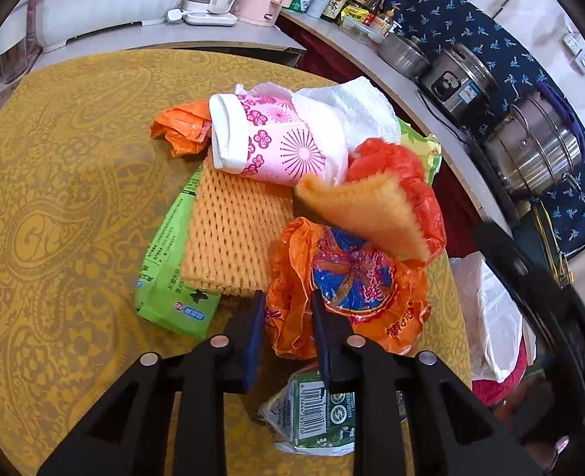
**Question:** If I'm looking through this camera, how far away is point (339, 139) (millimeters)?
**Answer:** Roughly 150 millimeters.

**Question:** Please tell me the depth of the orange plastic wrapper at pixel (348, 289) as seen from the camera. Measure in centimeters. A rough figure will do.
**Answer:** The orange plastic wrapper at pixel (348, 289) sits about 12 centimeters away.

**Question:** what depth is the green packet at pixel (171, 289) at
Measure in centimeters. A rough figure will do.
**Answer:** Approximately 12 centimeters.

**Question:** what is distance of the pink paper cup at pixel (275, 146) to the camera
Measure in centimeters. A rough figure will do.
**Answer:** It's 13 centimeters away.

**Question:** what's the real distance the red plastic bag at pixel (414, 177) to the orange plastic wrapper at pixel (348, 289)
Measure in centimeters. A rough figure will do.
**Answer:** approx 8 centimeters

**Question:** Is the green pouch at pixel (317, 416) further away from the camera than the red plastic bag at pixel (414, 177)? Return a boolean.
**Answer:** false

